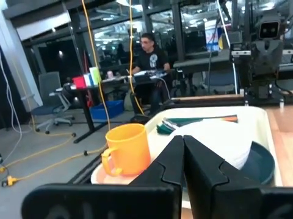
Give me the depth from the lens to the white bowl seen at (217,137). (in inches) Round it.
Looks like 16 inches.
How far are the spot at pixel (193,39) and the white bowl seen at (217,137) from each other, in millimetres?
~2965 millimetres
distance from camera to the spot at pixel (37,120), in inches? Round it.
158 inches, roughly.
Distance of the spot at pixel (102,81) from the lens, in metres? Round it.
Close to 2.39 metres.
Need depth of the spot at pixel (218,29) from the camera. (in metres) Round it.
I'd say 1.26 metres.
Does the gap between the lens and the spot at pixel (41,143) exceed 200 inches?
nope
